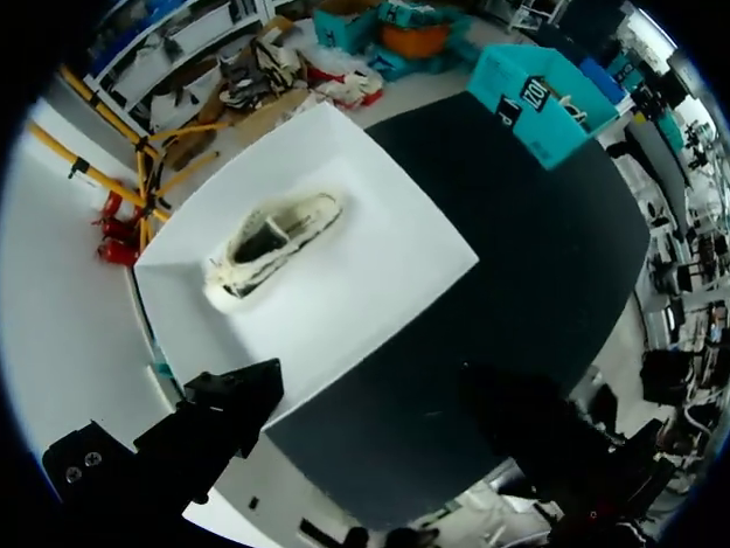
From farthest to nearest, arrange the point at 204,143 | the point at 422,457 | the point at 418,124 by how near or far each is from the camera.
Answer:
the point at 204,143
the point at 418,124
the point at 422,457

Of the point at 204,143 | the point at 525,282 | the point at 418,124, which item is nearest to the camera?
the point at 525,282

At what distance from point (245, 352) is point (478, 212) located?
0.47 m

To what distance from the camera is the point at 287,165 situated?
350mm

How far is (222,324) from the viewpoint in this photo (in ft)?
1.20

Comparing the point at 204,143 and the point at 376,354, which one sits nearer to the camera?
the point at 376,354

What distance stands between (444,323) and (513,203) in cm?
27.2

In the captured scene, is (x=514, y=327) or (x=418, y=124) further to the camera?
(x=418, y=124)

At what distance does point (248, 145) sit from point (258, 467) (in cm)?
186.9

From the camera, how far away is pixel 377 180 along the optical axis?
0.33 metres

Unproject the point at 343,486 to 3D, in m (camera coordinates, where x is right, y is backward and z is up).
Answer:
(-0.041, -0.323, -0.384)

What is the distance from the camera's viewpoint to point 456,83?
134.2 centimetres

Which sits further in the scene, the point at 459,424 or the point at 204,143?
the point at 204,143

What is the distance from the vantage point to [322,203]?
1.216ft

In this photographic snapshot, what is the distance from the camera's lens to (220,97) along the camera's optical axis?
1055 mm

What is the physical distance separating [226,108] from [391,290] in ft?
5.78

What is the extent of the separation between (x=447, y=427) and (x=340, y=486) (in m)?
0.23

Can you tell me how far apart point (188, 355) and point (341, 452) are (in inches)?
11.29

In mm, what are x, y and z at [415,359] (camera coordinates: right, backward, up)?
(78, -363, -132)

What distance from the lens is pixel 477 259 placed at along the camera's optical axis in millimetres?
241

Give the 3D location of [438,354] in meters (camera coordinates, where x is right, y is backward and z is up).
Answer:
(0.116, -0.364, -0.127)

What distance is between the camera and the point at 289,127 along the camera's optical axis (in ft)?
0.93

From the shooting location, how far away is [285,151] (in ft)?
1.04
